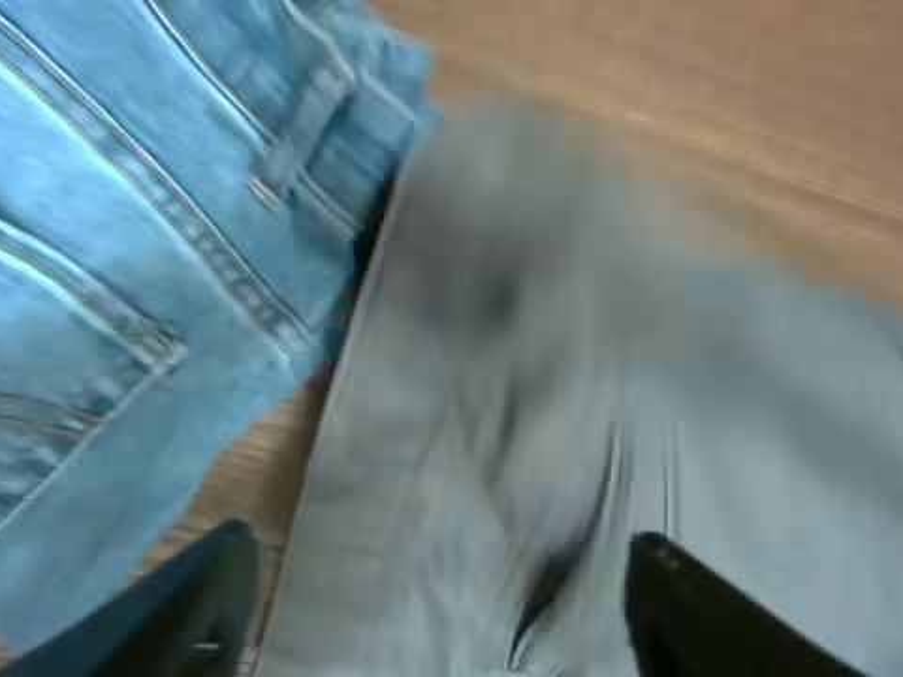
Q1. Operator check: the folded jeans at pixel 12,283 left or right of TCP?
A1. Left.

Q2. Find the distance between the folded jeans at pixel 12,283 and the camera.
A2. 0.179 metres.

